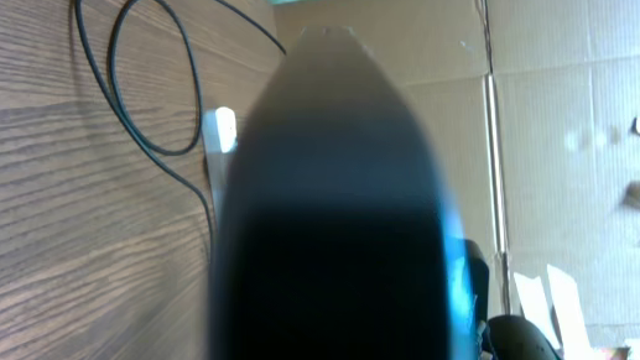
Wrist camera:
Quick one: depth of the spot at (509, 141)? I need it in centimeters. 82.1 centimeters
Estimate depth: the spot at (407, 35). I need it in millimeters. 835 millimeters
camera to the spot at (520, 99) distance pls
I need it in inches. 31.7 inches
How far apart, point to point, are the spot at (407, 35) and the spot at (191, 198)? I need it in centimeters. 59.3 centimeters
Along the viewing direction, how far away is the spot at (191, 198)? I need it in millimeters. 469 millimeters
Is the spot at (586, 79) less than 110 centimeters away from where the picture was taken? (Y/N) Y
